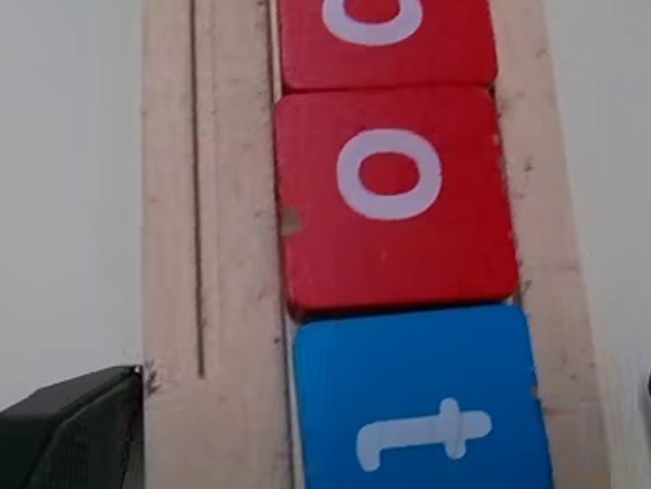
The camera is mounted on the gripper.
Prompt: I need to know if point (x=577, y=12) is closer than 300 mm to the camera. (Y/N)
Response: Y

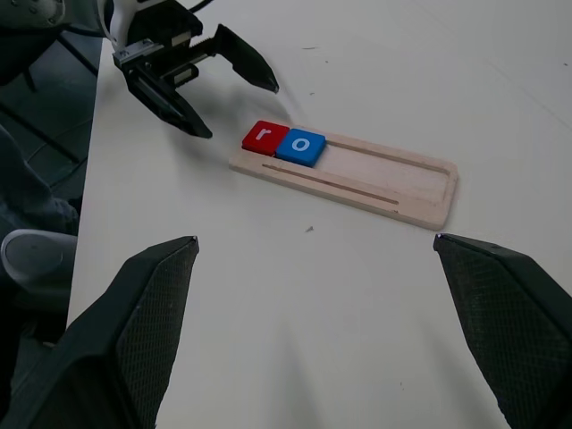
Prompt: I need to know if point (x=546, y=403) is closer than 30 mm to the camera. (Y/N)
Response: N

